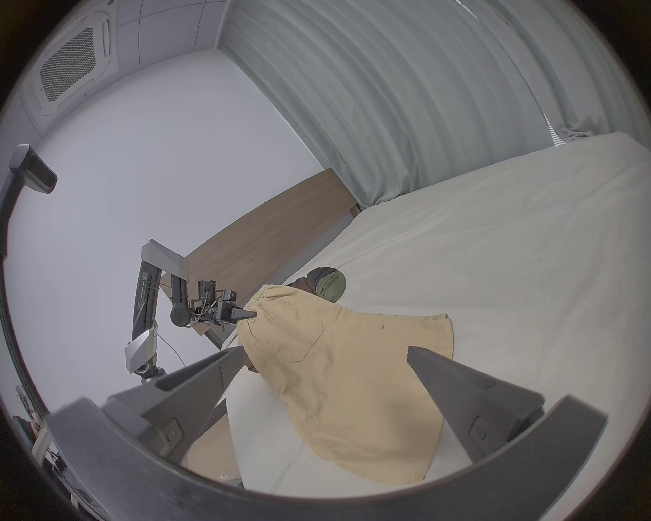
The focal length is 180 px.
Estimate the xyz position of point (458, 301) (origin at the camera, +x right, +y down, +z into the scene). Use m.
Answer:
(0.241, 0.073, 0.265)

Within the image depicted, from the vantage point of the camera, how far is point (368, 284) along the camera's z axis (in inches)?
20.16

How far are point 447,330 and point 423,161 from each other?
1.11m

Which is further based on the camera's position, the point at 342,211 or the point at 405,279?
the point at 342,211

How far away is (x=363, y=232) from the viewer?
94.4 cm

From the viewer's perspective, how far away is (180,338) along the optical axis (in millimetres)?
743

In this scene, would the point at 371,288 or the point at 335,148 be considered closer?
the point at 371,288

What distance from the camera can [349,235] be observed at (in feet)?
3.50

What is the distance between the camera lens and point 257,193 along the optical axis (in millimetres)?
1120

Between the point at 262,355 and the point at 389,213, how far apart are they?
3.151 ft

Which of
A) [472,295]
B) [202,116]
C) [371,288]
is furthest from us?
[202,116]

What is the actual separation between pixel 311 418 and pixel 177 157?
1463mm

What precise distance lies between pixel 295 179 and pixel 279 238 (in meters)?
0.52

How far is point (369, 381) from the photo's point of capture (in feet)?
0.82

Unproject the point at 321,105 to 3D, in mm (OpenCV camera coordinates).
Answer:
(-21, -1170, 1057)

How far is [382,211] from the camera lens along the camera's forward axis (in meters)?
1.10

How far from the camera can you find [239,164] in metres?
1.06

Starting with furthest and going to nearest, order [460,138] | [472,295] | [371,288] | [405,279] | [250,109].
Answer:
[250,109]
[460,138]
[371,288]
[405,279]
[472,295]

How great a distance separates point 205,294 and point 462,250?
0.66m

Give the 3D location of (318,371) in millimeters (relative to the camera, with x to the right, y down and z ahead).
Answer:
(-11, 216, 310)

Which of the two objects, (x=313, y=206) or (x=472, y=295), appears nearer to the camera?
(x=472, y=295)

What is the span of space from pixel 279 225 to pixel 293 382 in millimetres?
983

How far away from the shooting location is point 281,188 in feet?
3.99
